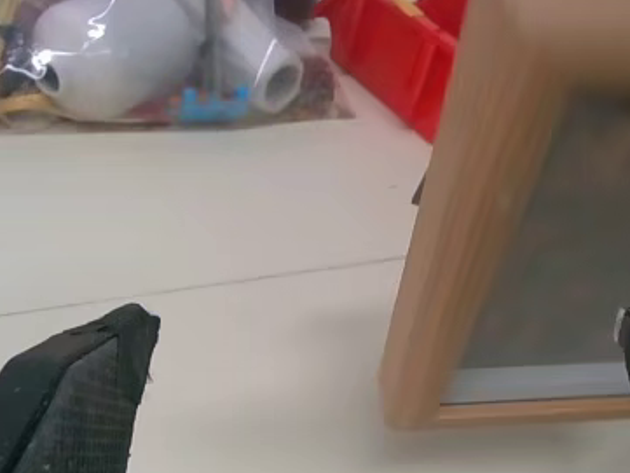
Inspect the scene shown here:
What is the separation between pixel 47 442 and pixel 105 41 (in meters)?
0.37

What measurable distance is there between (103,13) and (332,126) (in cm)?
16.4

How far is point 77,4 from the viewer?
15.61 inches

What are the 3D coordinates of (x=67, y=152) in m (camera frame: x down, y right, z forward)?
(-0.048, -0.143, 0.402)

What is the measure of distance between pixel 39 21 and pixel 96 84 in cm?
4.6

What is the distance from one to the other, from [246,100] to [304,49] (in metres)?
0.07

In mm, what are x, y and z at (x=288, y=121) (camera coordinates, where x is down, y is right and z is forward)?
(-79, -18, 479)

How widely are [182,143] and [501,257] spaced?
1.009 feet

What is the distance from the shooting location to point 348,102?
510 millimetres

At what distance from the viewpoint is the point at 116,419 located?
0.292 ft

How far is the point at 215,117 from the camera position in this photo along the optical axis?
45.0cm

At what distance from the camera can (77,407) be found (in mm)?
76

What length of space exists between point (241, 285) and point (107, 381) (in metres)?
0.25

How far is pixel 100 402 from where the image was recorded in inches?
3.28

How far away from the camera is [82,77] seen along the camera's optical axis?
40.3cm

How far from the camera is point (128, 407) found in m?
0.09

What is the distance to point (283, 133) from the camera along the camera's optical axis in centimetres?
46.6

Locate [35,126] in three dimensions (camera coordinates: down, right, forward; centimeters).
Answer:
(-6.5, -16.6, 41.5)
